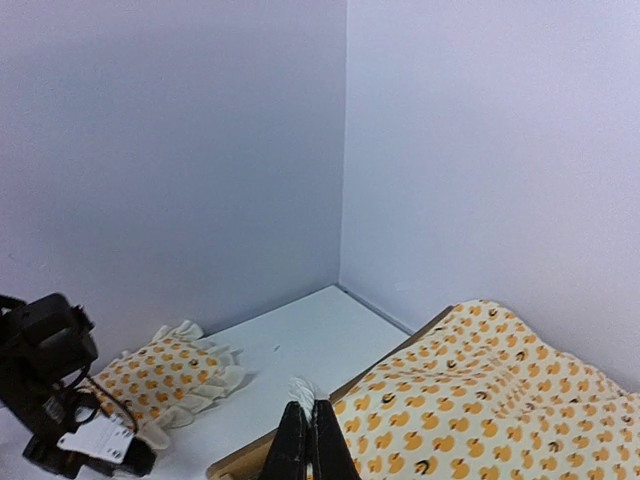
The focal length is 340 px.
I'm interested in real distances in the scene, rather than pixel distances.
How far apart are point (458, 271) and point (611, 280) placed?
237mm

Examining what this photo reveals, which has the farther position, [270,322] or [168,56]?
[270,322]

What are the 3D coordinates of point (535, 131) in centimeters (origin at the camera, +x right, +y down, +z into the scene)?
(27.2, -13.3, 34.6)

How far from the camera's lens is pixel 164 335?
51.0 cm

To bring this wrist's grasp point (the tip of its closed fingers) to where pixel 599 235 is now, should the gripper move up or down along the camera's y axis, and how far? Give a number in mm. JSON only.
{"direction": "up", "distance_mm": 58}

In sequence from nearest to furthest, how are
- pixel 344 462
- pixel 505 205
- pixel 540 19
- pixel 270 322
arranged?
pixel 344 462, pixel 540 19, pixel 505 205, pixel 270 322

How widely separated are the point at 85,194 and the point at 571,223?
2.029 ft

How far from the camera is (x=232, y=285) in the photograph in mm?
595

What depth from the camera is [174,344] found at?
0.475 m

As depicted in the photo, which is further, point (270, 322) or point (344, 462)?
point (270, 322)

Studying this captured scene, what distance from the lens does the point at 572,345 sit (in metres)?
0.358

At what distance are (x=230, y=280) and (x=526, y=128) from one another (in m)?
0.515

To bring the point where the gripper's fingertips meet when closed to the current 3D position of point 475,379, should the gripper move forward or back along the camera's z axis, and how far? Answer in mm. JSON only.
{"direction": "forward", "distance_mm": 201}

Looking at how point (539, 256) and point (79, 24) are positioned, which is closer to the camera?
point (79, 24)

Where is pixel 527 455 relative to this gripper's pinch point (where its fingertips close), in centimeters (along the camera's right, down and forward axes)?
(17.1, 11.8, 10.5)

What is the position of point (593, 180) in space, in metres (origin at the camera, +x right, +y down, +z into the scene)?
(0.323, -0.069, 0.301)

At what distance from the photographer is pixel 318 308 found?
0.648m

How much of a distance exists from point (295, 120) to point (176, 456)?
1.743 feet

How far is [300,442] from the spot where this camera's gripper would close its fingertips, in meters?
0.022

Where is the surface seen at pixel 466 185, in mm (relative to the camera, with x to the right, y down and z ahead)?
(218, -78, 451)

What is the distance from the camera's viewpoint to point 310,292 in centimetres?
73.2

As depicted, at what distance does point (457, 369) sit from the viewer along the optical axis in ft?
1.096

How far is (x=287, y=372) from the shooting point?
0.497 m

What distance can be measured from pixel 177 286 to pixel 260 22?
43.4 centimetres

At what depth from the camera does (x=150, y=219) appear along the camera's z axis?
0.458m

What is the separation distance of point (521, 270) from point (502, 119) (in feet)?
0.667

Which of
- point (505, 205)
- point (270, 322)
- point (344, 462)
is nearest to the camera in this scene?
point (344, 462)
